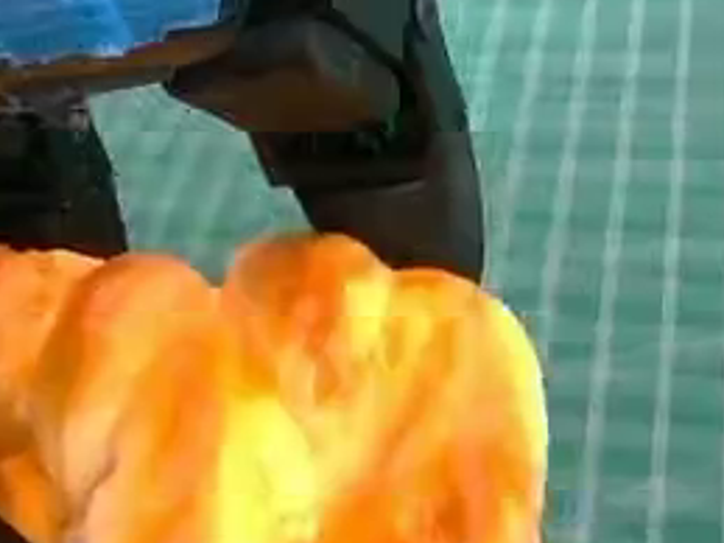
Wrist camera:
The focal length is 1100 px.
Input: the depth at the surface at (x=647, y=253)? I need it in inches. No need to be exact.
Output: Roughly 8 in
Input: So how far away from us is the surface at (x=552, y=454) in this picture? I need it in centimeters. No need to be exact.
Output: Roughly 17 cm
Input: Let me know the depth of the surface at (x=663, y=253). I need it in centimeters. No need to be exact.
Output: Roughly 20 cm
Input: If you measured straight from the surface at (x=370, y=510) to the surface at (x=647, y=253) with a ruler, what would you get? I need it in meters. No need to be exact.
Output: Roughly 0.09 m
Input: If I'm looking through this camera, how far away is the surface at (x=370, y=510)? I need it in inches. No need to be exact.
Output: Roughly 5 in
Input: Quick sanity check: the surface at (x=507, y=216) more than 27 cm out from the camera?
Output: No
